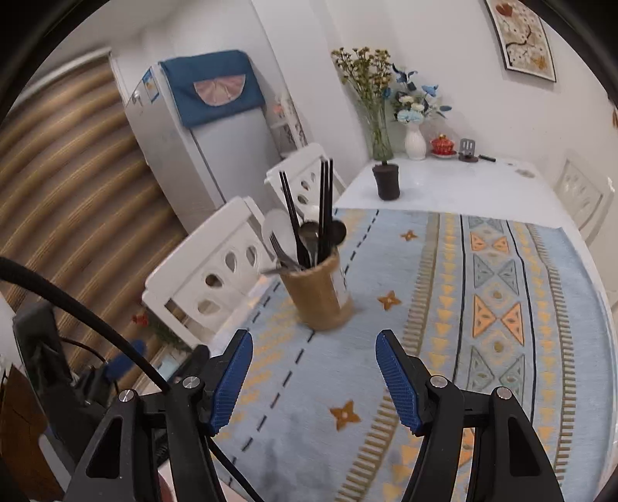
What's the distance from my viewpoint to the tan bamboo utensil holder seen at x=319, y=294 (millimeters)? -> I'd estimate 334 mm.
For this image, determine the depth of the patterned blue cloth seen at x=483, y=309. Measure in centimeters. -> Looks like 31.1 cm.
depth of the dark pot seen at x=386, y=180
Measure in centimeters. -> It's 61.8 cm away.
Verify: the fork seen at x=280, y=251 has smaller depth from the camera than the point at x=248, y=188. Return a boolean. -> True
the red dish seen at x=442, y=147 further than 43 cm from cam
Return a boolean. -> True
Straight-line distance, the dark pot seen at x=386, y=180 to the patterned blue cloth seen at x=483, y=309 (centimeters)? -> That's roughly 45.2 cm.
